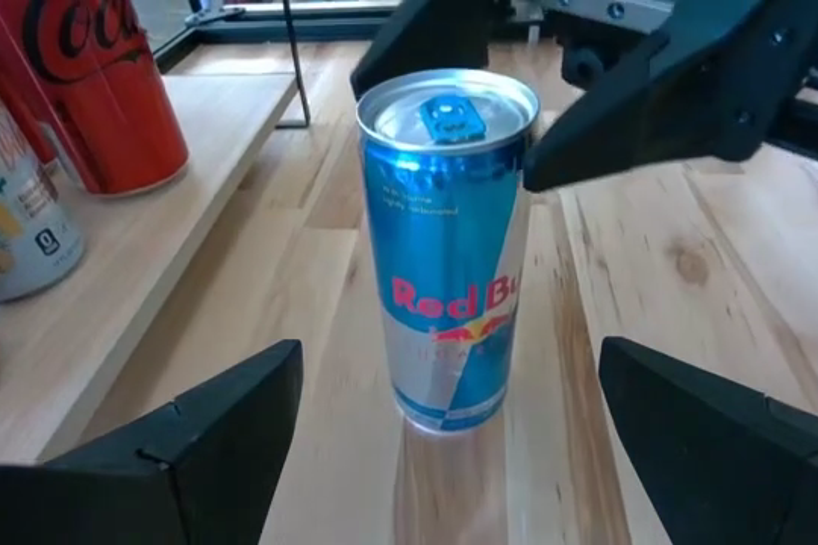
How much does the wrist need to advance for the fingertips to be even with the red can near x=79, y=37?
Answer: Approx. 5.8 inches.
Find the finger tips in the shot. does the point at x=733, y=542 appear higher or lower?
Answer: Lower.
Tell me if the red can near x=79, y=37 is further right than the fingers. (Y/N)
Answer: N.
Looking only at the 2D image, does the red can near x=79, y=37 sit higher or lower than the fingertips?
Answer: Higher.
